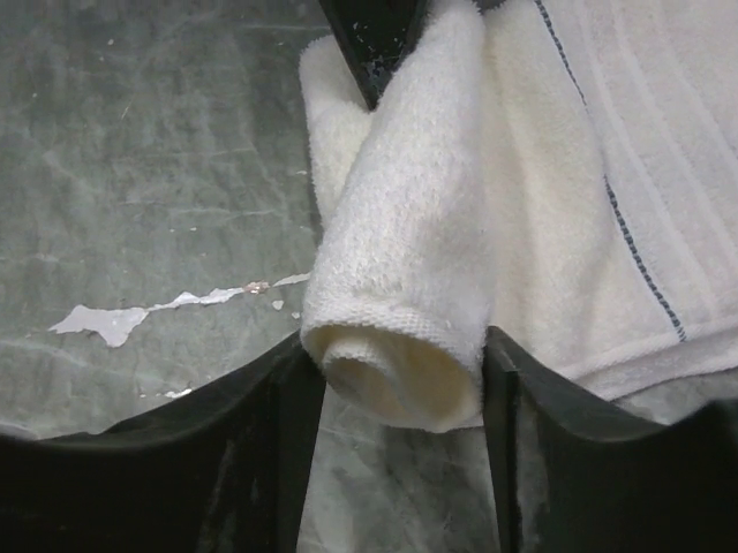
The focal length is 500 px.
Depth of pixel (x=552, y=234) from the viewer? -> 17.0cm
what is distance of pixel (x=705, y=269) to the camera -> 15.6cm
Is pixel (x=54, y=191) at less than 31cm from the camera? Reply YES or NO. -> YES
which is deeper pixel (x=623, y=29) or pixel (x=532, y=527) -> Pixel (x=623, y=29)
Assess if pixel (x=23, y=256) is at a larger distance from the camera than pixel (x=487, y=243). Reply YES or NO. -> YES
